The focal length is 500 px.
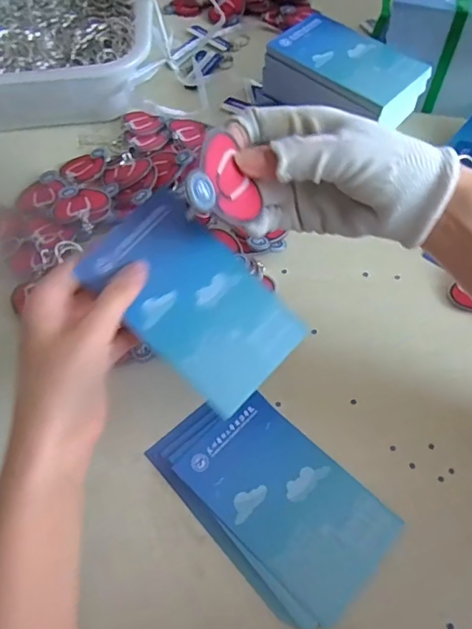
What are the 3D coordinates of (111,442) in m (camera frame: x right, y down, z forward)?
(-0.087, 0.089, 0.350)

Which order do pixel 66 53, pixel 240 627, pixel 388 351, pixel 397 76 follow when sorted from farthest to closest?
1. pixel 66 53
2. pixel 397 76
3. pixel 388 351
4. pixel 240 627

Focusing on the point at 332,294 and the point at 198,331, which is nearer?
the point at 198,331

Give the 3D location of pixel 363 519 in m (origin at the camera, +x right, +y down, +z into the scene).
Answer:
(0.081, 0.129, 0.319)

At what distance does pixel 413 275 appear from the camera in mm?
423

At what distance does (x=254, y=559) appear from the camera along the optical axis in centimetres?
31.1

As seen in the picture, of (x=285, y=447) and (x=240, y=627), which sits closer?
(x=240, y=627)

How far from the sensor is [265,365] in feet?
1.074

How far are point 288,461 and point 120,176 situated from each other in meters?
0.310

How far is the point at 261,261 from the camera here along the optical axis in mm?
427

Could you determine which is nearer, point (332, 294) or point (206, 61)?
point (332, 294)

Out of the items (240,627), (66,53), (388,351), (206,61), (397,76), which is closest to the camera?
(240,627)

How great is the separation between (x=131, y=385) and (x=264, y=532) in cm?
13.5

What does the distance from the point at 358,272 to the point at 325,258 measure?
30mm

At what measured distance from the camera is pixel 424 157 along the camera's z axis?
272 millimetres

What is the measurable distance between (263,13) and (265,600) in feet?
2.200

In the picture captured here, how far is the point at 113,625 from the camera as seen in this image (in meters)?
0.296

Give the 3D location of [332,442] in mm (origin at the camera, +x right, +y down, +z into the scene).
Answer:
(67, 89, 349)

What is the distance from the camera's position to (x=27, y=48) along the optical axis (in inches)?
20.26

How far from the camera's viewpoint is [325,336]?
0.400 metres

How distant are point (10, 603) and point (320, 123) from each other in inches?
11.48

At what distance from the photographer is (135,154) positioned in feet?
1.655

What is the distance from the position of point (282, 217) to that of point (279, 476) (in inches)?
6.70
